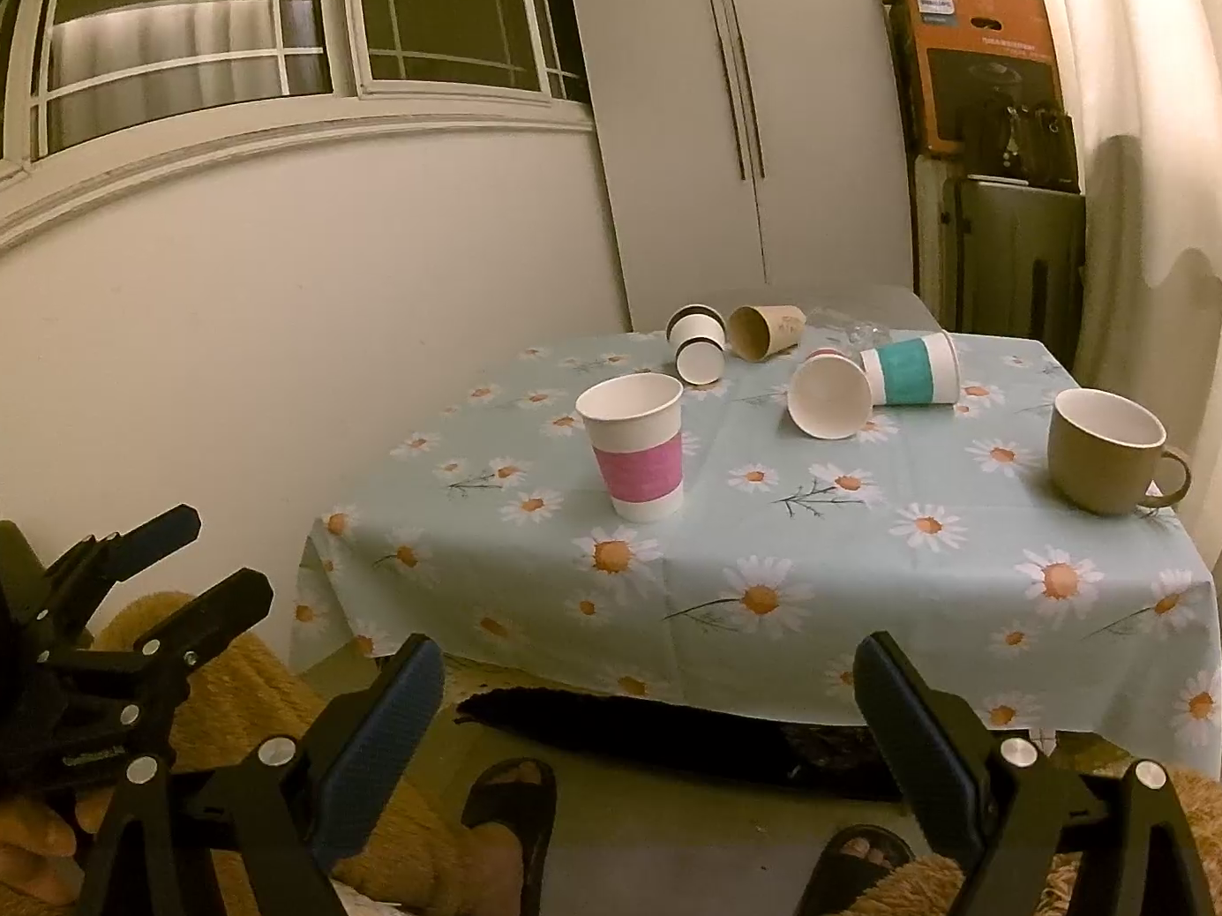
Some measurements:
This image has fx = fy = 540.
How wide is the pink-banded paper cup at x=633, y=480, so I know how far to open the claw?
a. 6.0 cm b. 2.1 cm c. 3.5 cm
a. 6.0 cm
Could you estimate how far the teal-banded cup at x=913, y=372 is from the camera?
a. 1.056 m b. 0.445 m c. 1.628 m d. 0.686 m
b. 0.445 m
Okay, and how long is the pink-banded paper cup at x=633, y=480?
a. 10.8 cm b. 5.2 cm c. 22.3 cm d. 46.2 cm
a. 10.8 cm
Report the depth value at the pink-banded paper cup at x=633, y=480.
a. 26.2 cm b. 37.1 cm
b. 37.1 cm
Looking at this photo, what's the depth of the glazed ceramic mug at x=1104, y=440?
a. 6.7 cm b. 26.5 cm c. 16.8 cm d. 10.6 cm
b. 26.5 cm
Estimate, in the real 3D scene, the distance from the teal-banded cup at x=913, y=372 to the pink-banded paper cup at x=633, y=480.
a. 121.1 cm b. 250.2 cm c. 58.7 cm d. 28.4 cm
d. 28.4 cm
